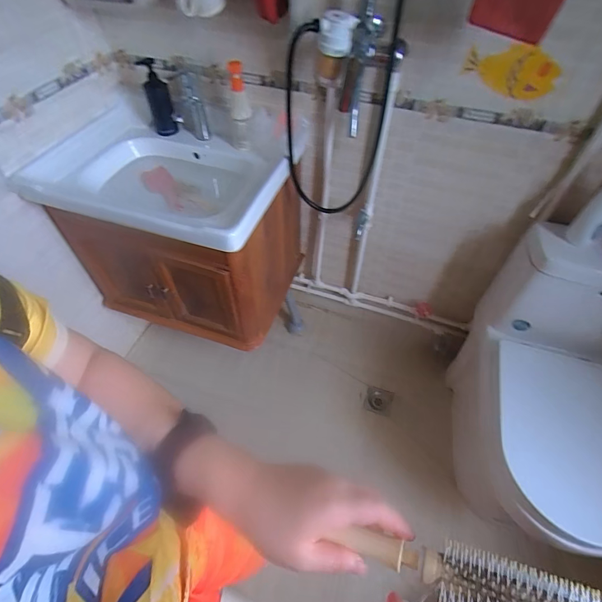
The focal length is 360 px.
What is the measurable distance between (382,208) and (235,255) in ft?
1.72

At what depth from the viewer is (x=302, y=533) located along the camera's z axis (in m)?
0.26

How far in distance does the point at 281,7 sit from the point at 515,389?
3.757 ft

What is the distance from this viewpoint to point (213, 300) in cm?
97.8

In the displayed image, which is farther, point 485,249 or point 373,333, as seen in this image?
point 373,333

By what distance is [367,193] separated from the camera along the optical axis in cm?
105.8

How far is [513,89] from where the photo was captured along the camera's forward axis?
2.524 ft

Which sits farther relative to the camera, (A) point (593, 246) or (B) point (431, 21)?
(A) point (593, 246)

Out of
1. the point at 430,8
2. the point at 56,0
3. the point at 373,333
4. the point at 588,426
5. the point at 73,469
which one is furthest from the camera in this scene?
the point at 373,333

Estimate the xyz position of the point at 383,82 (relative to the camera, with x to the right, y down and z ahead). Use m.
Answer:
(0.191, -0.506, 0.814)

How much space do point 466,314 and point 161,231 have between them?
3.349 feet

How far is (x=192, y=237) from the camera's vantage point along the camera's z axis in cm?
76.1

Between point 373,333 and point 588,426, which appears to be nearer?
point 588,426

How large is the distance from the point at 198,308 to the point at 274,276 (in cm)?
27.1

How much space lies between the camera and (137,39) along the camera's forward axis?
92.5 centimetres

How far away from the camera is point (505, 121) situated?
813 mm

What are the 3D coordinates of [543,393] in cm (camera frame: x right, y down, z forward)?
(68.9, 26.0, 101.7)

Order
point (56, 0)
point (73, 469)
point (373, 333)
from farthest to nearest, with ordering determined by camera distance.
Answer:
1. point (373, 333)
2. point (56, 0)
3. point (73, 469)

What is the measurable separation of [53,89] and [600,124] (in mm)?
1240

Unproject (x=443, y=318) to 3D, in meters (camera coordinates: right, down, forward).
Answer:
(0.521, 0.063, 1.312)

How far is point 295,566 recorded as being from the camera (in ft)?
0.84

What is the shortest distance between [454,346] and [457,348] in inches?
0.51

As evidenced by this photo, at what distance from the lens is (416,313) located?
1.35 m
